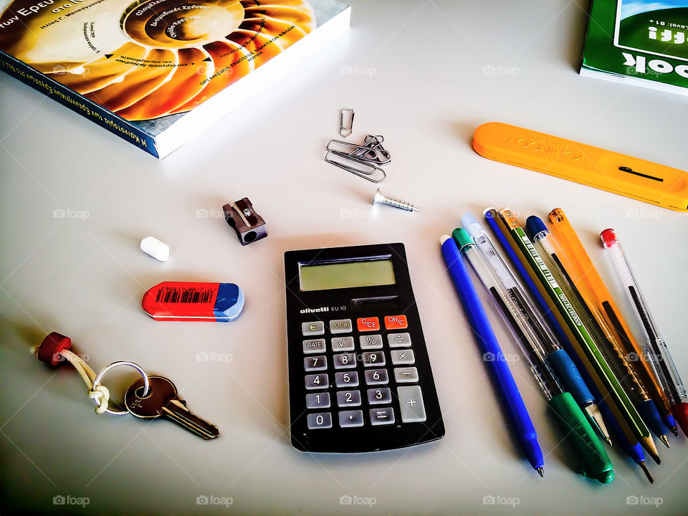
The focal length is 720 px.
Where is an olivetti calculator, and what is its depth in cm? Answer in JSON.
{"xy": [356, 352], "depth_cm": 33.2}
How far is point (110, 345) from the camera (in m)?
0.344
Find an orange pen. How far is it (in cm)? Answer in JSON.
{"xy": [610, 311], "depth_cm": 35.3}
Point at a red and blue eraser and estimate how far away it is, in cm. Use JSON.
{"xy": [193, 301], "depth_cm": 34.9}
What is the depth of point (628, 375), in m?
0.329
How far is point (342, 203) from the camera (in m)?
0.404
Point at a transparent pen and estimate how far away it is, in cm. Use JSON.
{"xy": [542, 372], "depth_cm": 33.2}
